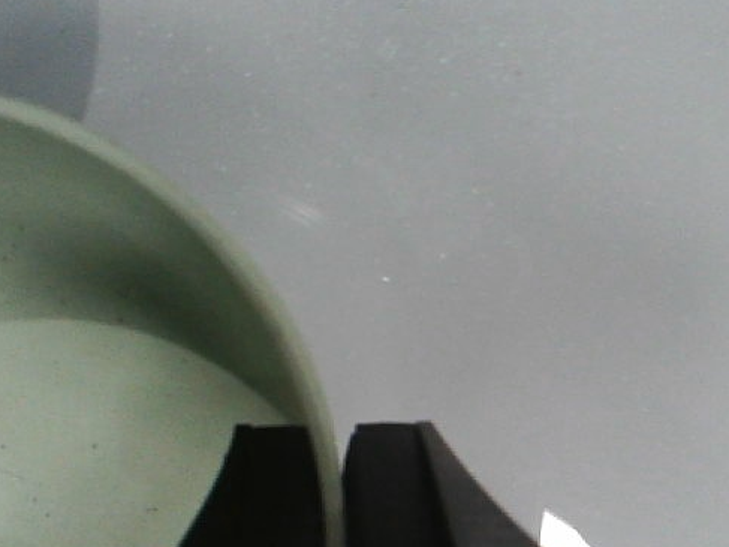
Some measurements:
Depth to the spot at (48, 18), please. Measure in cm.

18.3 cm.

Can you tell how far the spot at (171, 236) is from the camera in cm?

14.9 cm.

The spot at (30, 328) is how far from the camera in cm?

14.5 cm.

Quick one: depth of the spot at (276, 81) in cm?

18.1 cm.

